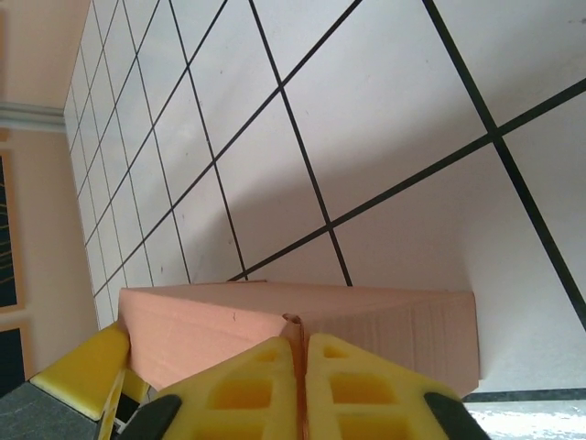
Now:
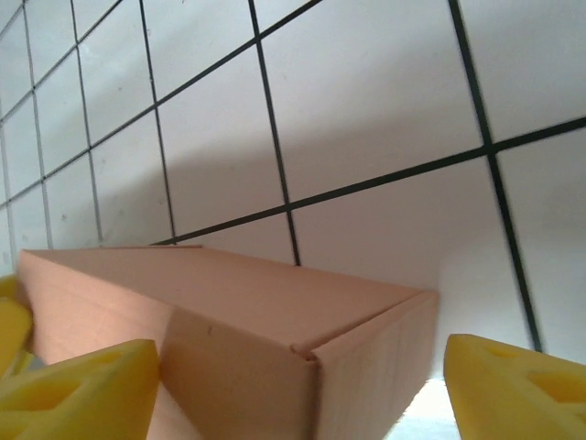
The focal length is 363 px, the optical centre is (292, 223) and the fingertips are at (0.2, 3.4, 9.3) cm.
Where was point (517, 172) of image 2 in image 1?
[523, 150]
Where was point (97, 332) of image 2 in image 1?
[167, 338]
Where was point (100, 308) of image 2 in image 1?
[168, 319]
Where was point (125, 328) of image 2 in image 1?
[183, 329]
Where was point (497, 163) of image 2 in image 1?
[506, 145]
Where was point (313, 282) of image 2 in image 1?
[351, 292]
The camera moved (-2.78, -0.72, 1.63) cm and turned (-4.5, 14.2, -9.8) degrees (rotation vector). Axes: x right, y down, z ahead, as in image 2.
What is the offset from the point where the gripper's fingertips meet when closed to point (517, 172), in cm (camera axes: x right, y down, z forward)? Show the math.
Same point in image 1: (523, 150)
Lens distortion: small
Corrected for the turn = (523, 150) rotated by (4.5, -14.2, 9.8) degrees = (424, 160)
Shift in x = 424 - 517 = -93 px
Pixels from centre = 424 - 292 = 132 px
Depth = (focal length · move right - pixels from centre · move ahead) / shift = (363 · (-2.78) - 132 · 1.63) / (-93) = (-1009.14 - 215.16) / (-93) = -1224.3 / (-93) = 13.2 cm
Right of the camera = (x - centre x) · depth / focal length = (517 - 292) · 13.2 / 363 = 8.2 cm
Down from the camera = (y - centre y) · depth / focal length = (172 - 223) · 13.2 / 363 = -1.9 cm
From the fingertips = (right, down, depth) - fingertips = (8.2, -1.9, 13.2) - (0.2, 3.4, 9.3) = (8.0, -5.3, 3.9) cm
Between the fingers? no
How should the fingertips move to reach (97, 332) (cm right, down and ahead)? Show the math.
Same point in image 1: (167, 338)
Lens distortion: small
Corrected for the turn = (167, 338) rotated by (4.5, -14.2, 9.8) degrees = (40, 287)
Shift in x = 40 - 97 = -57 px
Pixels from centre = 40 - 292 = -252 px
Depth = (focal length · move right - pixels from centre · move ahead) / shift = (363 · (-2.78) - (-252) · 1.63) / (-57) = (-1009.14 - (-410.76)) / (-57) = -598.38 / (-57) = 10.5 cm
Right of the camera = (x - centre x) · depth / focal length = (97 - 292) · 10.5 / 363 = -5.6 cm
Down from the camera = (y - centre y) · depth / focal length = (332 - 223) · 10.5 / 363 = 3.2 cm
From the fingertips = (right, down, depth) - fingertips = (-5.6, 3.2, 10.5) - (0.2, 3.4, 9.3) = (-5.8, -0.2, 1.2) cm
Between the fingers? no
